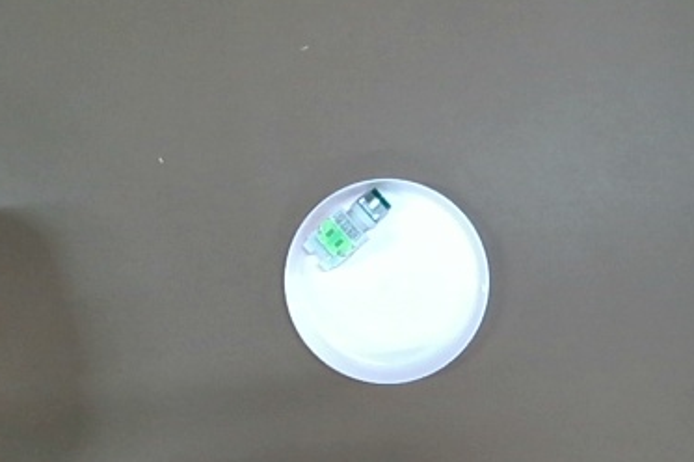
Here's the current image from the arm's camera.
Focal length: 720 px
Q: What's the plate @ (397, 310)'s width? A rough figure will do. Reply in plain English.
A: The plate @ (397, 310) is approximately 19cm in width.
